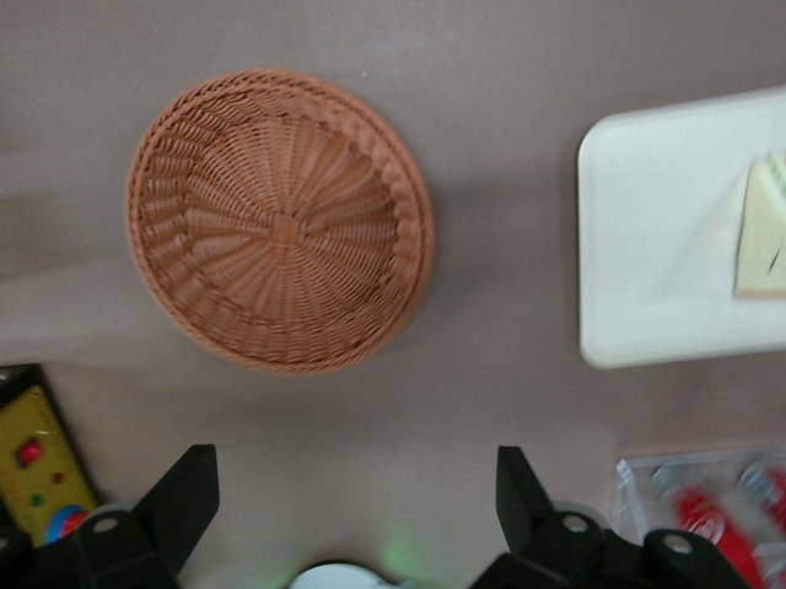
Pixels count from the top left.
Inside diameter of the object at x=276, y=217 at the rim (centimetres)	27.5
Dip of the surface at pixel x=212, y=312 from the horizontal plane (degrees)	56
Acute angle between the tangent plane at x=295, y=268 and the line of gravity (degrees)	88
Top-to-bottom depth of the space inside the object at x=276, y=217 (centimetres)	4.6
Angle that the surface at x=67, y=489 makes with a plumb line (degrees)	0
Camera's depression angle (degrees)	68
